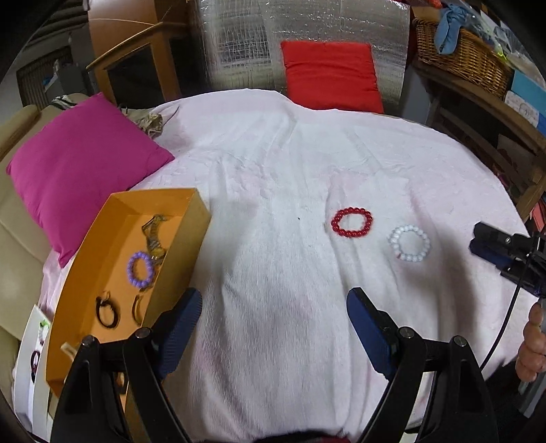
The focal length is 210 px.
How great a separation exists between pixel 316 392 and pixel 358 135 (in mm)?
538

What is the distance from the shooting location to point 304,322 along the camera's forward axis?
0.692 feet

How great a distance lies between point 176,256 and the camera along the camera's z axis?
8.69 inches

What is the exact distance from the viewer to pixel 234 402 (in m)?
0.167

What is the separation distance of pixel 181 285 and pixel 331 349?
0.186 meters

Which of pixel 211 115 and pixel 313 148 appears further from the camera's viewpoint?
pixel 211 115

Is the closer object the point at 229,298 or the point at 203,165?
the point at 229,298

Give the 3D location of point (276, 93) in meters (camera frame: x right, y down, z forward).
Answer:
(0.014, -0.472, 0.588)

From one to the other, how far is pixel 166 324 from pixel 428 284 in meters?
0.285

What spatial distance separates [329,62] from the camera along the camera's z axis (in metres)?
0.629

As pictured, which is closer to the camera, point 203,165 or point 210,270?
point 210,270

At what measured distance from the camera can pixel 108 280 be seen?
0.257 m

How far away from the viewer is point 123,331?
21.0cm

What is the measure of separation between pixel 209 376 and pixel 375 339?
0.188 m

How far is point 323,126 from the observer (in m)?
0.502

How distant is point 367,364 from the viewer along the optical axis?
0.575 ft

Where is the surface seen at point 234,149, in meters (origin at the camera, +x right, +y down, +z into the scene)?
(-0.088, -0.197, 0.452)
